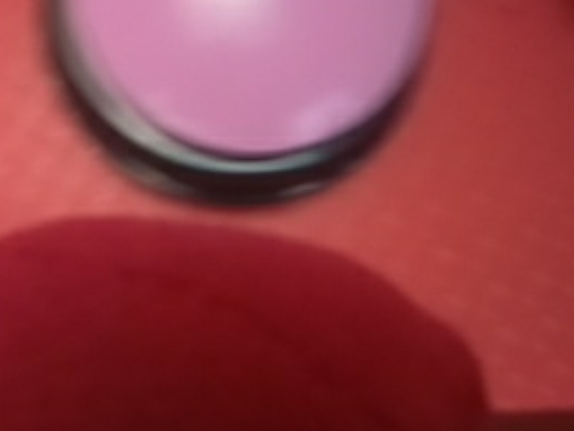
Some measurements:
<question>Report the depth value at pixel <489, 174>. Give it in cm. Number only.</question>
<answer>19.1</answer>
<question>From the viewpoint of this shot, is pixel <223, 73> under 10 cm away?</question>
<answer>No.</answer>
<question>Pixel <537, 38> is less than 41 cm from camera, true?</question>
<answer>Yes.</answer>
<question>pixel <357, 242> vs pixel <214, 60>, which is further away</question>
<answer>pixel <357, 242></answer>
